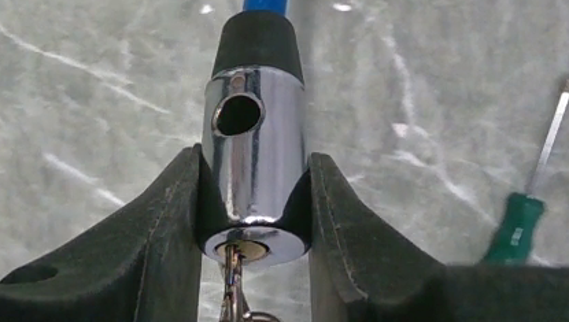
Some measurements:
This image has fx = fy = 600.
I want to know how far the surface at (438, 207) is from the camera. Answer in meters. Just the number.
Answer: 0.346
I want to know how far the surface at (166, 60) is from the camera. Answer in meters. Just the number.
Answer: 0.273
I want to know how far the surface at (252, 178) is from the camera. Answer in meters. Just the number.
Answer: 0.125
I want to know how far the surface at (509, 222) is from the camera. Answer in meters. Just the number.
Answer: 0.354
